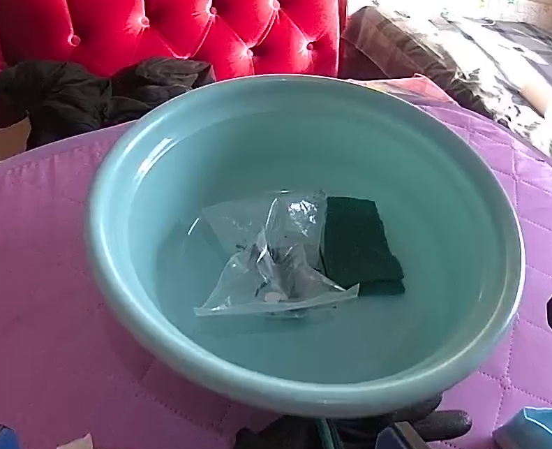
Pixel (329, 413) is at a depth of 16.5 centimeters.
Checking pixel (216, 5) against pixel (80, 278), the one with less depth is pixel (80, 278).
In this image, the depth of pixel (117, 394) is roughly 24.7 centimeters.
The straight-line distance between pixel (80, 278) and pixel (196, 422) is 14.7 centimeters.
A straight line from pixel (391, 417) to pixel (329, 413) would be 7.4 centimeters long.
